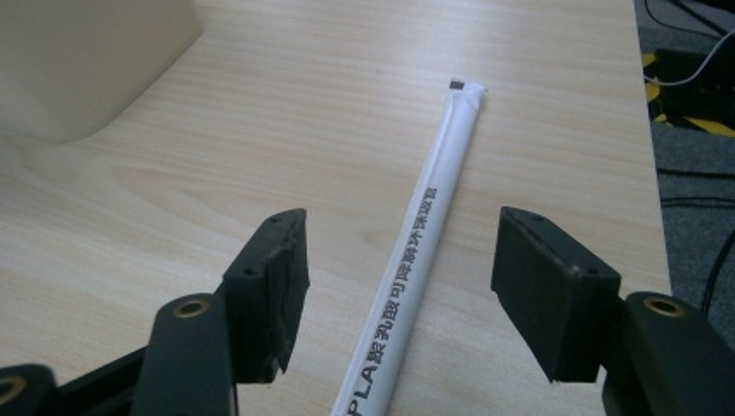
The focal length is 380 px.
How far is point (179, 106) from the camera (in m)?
0.233
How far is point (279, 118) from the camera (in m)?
0.222
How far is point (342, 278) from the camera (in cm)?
16.5
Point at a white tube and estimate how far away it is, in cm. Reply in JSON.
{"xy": [368, 383], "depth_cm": 12.8}
